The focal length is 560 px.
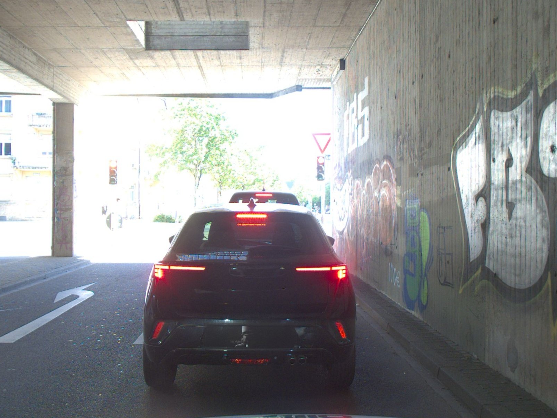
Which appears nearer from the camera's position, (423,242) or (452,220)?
(452,220)

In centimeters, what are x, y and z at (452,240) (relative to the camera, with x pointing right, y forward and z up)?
(194, 629, -33)

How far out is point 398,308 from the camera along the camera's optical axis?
8.03 meters

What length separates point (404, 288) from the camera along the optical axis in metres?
8.32

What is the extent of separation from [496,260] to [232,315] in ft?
8.37

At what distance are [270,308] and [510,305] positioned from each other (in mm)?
2178

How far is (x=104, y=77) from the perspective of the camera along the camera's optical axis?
15006 millimetres

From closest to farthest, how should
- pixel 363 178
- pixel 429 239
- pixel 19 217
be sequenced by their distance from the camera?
pixel 429 239 → pixel 363 178 → pixel 19 217

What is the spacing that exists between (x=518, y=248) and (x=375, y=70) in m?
6.22

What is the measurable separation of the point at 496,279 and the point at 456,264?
1.07 metres

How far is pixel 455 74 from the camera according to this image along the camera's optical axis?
6.22m

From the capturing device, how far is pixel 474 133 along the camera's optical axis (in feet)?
18.8

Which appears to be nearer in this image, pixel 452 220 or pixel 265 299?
pixel 265 299

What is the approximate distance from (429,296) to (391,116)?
3.22m

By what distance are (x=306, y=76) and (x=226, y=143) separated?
140ft

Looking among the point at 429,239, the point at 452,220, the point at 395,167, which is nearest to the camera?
the point at 452,220

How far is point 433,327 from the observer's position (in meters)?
6.82

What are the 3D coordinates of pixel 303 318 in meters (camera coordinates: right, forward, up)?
(0.19, 4.23, -0.78)

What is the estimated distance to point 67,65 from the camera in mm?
13642

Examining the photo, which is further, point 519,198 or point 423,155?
point 423,155

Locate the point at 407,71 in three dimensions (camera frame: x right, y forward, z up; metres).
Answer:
(1.87, 8.10, 1.88)

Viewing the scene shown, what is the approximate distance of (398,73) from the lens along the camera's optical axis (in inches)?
341

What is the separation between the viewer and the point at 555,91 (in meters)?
4.19
